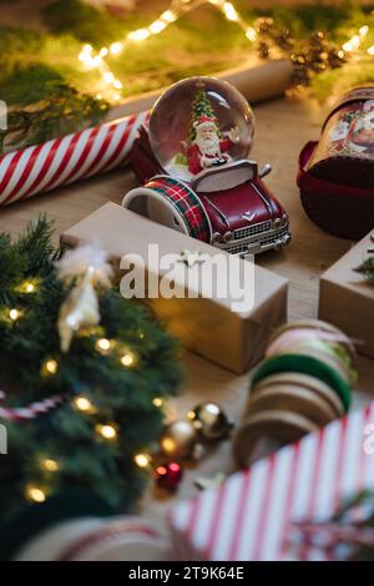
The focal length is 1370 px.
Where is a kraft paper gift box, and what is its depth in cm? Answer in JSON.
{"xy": [198, 312], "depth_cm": 118.6}
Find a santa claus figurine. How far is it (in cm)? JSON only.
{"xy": [210, 145], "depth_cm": 132.0}
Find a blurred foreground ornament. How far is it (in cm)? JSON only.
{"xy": [82, 289], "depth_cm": 109.5}
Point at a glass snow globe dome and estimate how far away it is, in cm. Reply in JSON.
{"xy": [200, 126], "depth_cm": 132.1}
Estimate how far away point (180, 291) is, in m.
1.189
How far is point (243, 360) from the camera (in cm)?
118.9
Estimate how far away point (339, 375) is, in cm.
107.5
